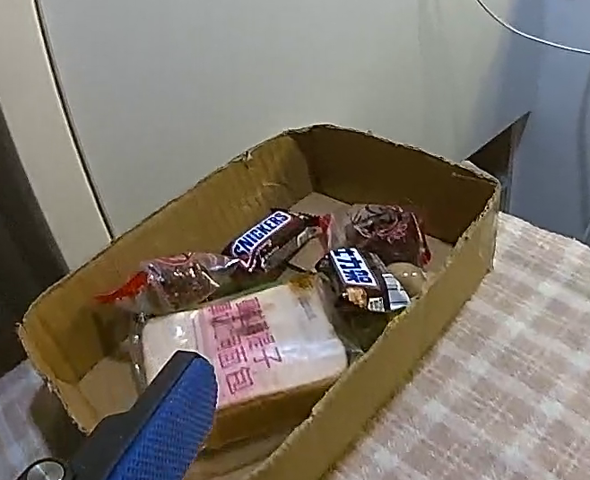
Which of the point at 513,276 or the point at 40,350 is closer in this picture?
the point at 40,350

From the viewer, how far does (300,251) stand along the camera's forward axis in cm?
38.0

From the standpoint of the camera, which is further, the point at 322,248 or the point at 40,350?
the point at 322,248

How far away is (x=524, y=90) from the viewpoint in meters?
0.718

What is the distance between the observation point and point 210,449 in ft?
0.877

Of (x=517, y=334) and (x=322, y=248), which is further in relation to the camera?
(x=322, y=248)

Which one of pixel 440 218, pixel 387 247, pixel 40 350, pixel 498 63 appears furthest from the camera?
pixel 498 63

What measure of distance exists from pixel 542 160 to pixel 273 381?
69.1cm

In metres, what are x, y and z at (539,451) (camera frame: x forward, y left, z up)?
(0.242, -0.116, -0.108)

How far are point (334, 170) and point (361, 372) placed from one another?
0.210 metres

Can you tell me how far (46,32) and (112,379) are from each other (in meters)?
0.206

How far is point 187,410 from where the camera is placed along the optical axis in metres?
0.101

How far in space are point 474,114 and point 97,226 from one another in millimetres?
485

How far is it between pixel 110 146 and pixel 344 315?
0.193 meters

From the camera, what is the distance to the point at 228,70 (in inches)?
15.47

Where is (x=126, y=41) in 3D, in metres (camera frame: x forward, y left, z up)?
(0.328, 0.113, 0.122)

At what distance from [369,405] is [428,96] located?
1.323 feet

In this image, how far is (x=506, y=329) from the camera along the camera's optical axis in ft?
1.007

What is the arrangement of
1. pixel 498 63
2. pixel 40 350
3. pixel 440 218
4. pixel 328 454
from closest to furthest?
pixel 328 454, pixel 40 350, pixel 440 218, pixel 498 63

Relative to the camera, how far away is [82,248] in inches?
14.05

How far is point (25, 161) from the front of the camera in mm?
305

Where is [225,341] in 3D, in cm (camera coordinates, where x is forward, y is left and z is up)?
(28.2, 3.7, -5.2)

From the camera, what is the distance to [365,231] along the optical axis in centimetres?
33.8
